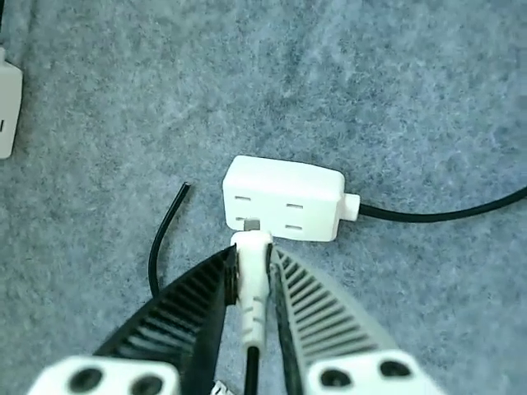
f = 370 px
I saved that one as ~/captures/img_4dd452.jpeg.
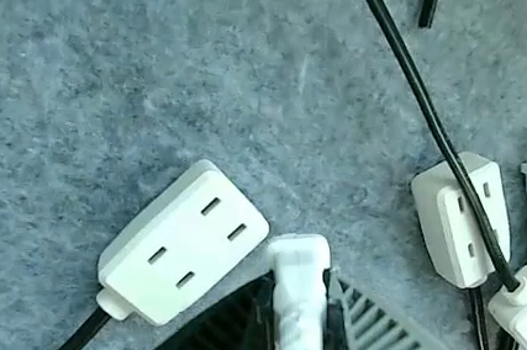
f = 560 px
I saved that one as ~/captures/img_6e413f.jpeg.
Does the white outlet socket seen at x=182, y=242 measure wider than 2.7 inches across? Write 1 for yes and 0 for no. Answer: 0
